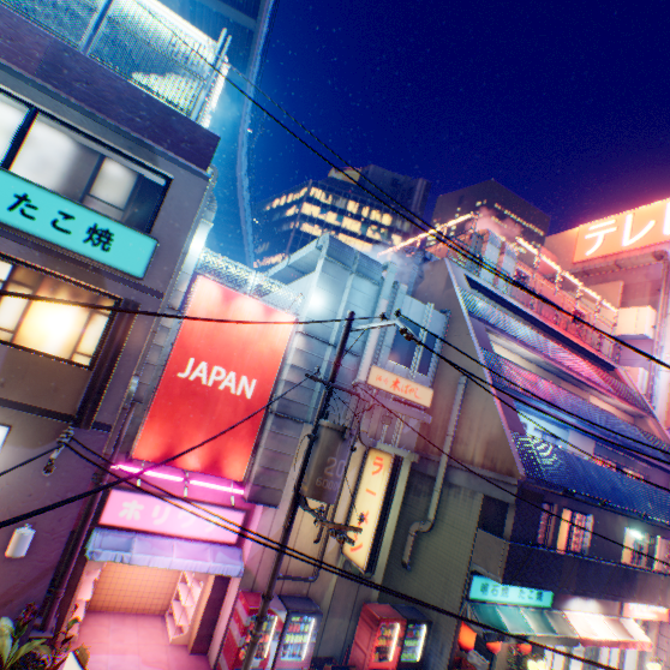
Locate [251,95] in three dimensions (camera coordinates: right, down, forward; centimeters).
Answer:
(-560, -1583, 2603)

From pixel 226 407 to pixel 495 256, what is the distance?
709 inches

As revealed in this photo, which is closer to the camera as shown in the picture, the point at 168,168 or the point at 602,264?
the point at 168,168

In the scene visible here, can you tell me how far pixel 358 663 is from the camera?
37.6ft

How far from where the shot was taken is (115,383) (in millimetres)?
7783

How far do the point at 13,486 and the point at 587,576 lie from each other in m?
17.2

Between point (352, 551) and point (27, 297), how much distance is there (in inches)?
444

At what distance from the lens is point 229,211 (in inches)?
1506

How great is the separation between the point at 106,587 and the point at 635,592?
18953 millimetres

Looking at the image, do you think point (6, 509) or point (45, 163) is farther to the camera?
point (45, 163)

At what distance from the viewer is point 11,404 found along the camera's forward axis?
690cm

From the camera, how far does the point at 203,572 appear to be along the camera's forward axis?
988 centimetres

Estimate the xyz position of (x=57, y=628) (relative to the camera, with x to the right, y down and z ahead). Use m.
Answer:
(-6.83, 7.22, 8.81)

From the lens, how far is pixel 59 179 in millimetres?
8117

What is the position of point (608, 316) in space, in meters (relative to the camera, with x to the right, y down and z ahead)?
(21.01, -1.35, 30.76)

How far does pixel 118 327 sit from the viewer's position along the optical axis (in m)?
7.17

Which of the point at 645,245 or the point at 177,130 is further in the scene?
the point at 645,245

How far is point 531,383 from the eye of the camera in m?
16.9

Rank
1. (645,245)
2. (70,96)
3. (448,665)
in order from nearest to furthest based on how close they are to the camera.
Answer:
(70,96) → (448,665) → (645,245)

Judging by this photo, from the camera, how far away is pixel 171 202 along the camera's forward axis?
28.3ft

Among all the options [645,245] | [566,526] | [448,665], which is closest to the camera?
[448,665]

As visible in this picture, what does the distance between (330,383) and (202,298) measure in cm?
427

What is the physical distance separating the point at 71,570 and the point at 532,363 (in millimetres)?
21328
